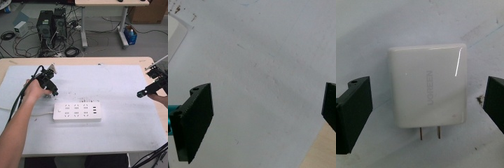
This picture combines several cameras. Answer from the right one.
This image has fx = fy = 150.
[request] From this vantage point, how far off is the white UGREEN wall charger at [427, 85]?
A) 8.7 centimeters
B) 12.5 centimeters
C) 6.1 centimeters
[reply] A) 8.7 centimeters
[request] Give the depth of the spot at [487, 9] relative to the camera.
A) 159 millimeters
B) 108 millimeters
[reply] B) 108 millimeters
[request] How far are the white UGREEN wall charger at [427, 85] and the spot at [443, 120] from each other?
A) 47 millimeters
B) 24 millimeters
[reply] B) 24 millimeters
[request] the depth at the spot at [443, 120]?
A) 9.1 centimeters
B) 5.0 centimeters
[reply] A) 9.1 centimeters
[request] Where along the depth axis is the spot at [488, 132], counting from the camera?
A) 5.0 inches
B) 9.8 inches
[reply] A) 5.0 inches
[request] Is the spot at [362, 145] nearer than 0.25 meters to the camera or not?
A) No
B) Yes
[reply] B) Yes
